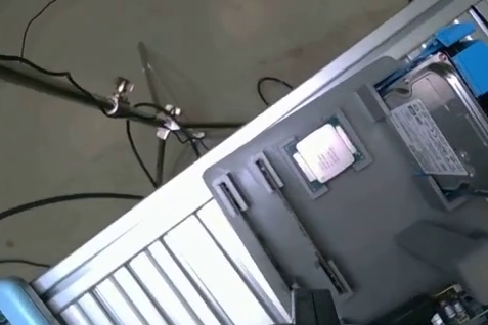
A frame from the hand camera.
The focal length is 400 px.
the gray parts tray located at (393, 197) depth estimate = 14.4in.
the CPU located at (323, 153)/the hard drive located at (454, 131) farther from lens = The CPU.
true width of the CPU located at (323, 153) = 2.0in.
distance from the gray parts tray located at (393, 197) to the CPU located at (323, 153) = 3.0in.
